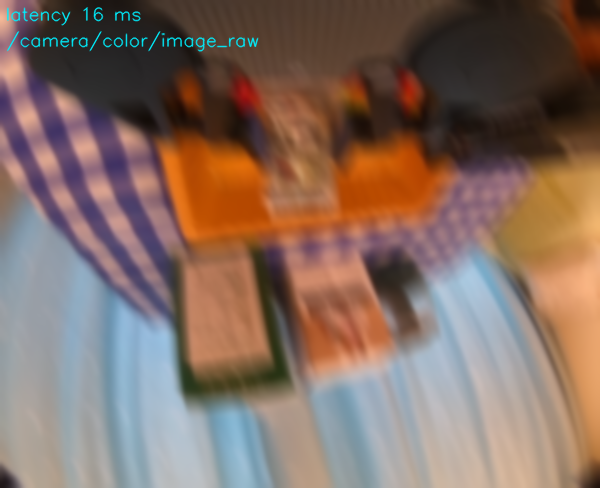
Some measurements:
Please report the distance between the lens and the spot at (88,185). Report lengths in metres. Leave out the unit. 0.239
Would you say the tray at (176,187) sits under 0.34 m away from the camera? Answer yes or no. Yes
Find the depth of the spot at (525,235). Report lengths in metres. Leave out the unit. 0.937
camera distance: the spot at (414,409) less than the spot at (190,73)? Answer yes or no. No
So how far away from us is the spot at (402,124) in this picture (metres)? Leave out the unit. 0.084
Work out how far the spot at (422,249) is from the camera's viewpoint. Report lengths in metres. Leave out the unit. 0.543
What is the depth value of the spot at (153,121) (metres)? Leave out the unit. 0.076
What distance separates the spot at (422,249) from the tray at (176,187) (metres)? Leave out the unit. 0.493
